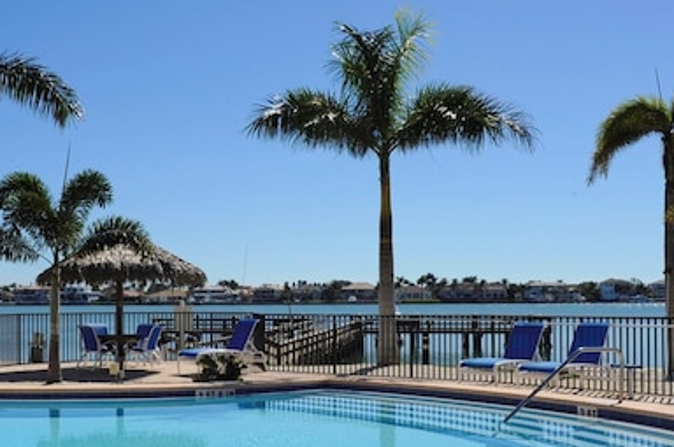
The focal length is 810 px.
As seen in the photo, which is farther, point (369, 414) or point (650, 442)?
point (369, 414)

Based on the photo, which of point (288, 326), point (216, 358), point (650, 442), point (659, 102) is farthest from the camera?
point (288, 326)

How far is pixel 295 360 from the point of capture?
1921cm

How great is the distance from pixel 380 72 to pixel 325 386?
6.97 metres

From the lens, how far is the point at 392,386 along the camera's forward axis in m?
12.2

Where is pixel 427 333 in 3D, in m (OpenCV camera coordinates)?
(1.96, 2.43, 17.85)

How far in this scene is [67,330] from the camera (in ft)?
62.8

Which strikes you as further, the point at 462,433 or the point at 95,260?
the point at 95,260

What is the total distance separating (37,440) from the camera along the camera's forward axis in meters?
8.83

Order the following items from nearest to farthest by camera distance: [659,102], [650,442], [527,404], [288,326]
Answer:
[650,442]
[527,404]
[659,102]
[288,326]

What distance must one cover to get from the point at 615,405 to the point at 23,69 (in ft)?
43.6

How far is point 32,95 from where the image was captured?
55.4 feet

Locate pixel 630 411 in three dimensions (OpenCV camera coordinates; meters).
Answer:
(3.35, 2.16, 9.51)

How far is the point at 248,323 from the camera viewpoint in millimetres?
14147

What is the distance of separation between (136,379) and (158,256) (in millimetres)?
3355

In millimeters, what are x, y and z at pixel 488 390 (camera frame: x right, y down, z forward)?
(2092, 2319, 11352)

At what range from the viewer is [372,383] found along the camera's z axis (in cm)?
1249

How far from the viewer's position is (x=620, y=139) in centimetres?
1595

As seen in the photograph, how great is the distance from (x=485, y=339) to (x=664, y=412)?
31.4m

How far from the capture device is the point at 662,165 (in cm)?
1600

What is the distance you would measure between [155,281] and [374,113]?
564 cm

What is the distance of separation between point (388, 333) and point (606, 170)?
530 cm
